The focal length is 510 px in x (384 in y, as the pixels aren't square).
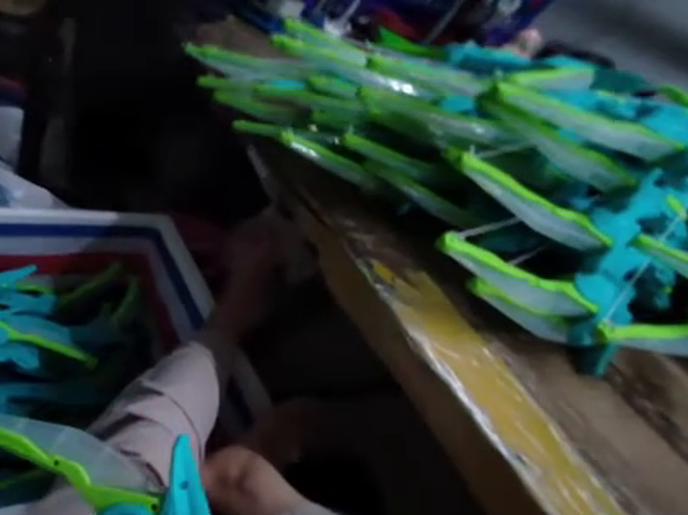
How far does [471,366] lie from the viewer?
20.32 inches

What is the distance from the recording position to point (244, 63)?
2.640 feet

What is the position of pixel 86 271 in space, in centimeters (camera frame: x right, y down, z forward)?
(-49.8, 2.9, 90.6)

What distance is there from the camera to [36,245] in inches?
31.49

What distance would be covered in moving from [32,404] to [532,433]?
71.4 centimetres

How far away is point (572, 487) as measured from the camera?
0.448 meters

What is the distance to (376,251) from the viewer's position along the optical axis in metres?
0.613

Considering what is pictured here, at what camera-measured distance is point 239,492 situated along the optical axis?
475 millimetres

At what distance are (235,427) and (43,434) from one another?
17.29 inches

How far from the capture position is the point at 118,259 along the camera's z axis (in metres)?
0.983

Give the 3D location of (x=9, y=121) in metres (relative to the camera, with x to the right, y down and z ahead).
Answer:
(-0.822, -0.463, 1.151)

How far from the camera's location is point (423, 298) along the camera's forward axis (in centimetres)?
58.0

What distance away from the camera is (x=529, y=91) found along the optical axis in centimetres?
51.7

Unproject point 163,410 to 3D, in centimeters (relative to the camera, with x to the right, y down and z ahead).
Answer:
(-18.7, 21.7, 48.9)
